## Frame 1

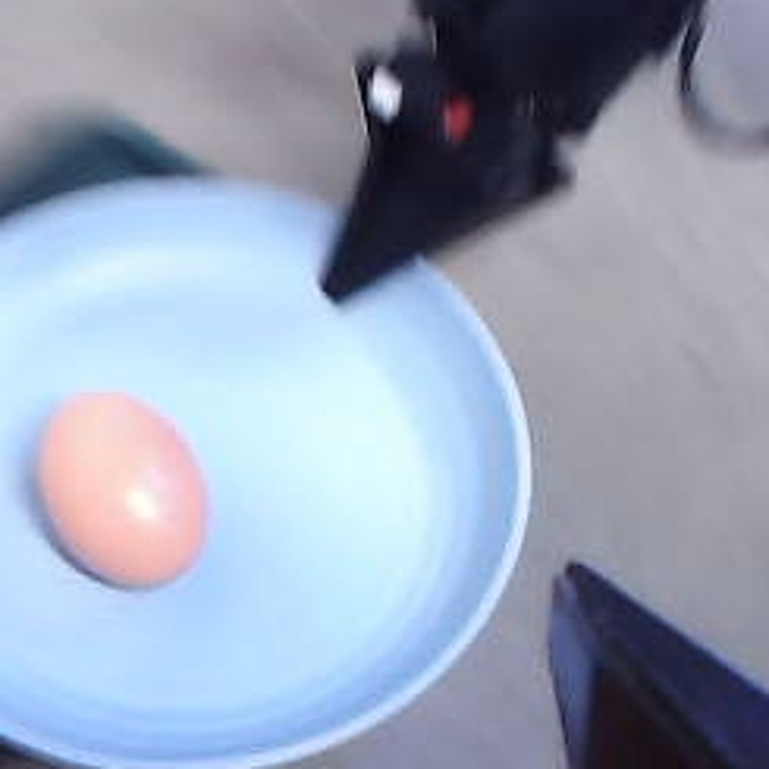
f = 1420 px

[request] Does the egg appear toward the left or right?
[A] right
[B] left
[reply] B
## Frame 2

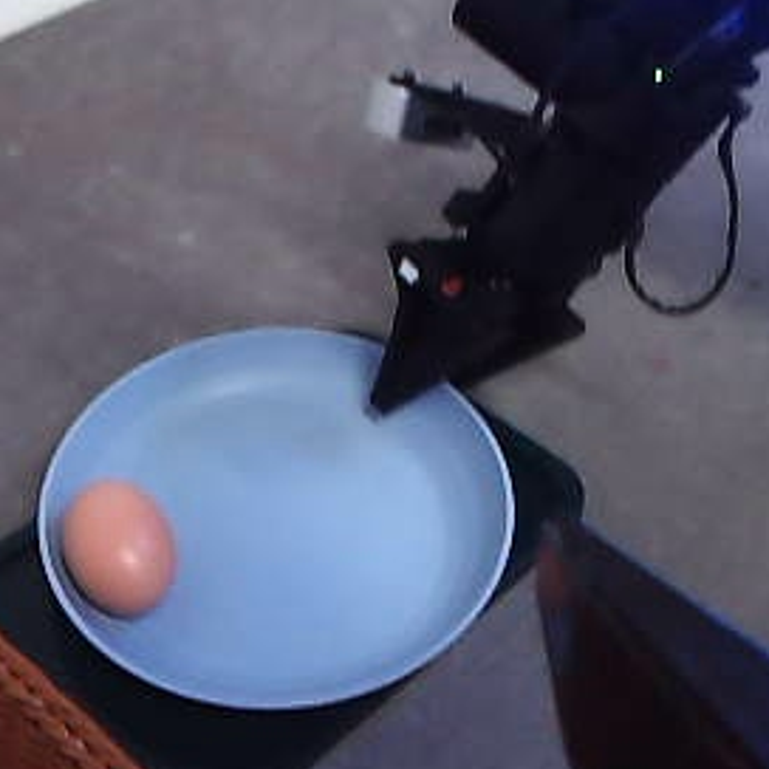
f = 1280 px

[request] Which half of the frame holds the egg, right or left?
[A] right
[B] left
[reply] B
